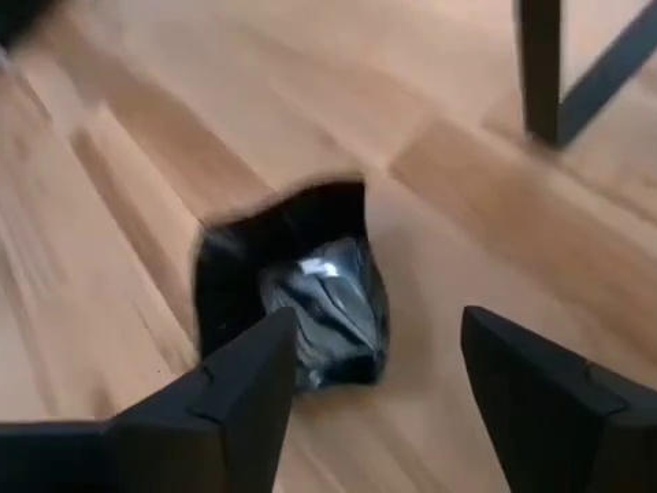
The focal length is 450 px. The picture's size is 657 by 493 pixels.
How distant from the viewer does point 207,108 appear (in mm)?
299

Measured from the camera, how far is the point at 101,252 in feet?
0.966

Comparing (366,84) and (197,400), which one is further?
(366,84)

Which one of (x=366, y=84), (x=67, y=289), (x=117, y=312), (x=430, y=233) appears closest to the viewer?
(x=430, y=233)

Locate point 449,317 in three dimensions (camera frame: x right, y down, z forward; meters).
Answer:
(0.049, 0.029, 0.179)

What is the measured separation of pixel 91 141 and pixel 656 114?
14.30 inches

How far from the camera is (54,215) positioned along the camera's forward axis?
0.335 meters

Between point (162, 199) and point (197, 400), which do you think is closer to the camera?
point (197, 400)

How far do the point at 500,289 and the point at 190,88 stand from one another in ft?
0.833

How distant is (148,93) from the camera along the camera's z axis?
0.339m

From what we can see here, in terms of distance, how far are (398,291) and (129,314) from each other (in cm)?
16.3

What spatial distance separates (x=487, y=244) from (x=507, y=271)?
0.014 meters

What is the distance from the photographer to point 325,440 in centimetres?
18.4

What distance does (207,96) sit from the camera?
0.304 metres

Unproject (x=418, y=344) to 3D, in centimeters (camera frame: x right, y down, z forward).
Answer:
(3.7, 4.0, 18.1)

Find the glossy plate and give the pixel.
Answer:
(294, 296)

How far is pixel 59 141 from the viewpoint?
0.371 meters

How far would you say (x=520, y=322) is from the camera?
166 mm
